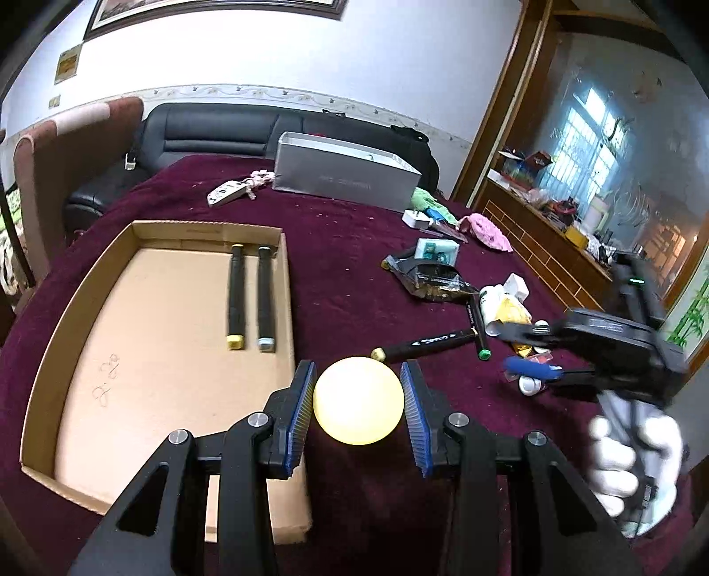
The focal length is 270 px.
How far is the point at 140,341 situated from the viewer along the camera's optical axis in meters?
0.17

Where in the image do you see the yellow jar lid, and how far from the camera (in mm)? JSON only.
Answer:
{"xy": [358, 400], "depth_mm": 98}

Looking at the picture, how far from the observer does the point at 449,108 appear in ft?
4.63

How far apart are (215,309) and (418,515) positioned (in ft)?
0.79

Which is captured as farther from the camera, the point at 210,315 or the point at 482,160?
the point at 482,160

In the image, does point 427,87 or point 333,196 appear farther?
point 427,87

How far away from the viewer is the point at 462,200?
1.64 metres

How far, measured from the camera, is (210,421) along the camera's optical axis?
6.07 inches

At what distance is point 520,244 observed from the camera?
1.07 metres

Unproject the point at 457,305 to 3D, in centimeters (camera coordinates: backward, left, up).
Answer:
(-35.7, -14.1, -0.8)

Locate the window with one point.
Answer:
[594,133]

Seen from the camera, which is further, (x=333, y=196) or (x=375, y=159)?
(x=375, y=159)

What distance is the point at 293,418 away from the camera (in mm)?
78

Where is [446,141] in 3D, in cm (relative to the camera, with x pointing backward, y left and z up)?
(-158.0, -62.9, 110.2)

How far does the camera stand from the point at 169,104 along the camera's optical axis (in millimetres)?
959

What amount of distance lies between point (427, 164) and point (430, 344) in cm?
153.4

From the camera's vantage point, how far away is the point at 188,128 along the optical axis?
1007 millimetres

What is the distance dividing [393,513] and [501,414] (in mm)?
158

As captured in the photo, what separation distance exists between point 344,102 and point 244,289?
5.217ft
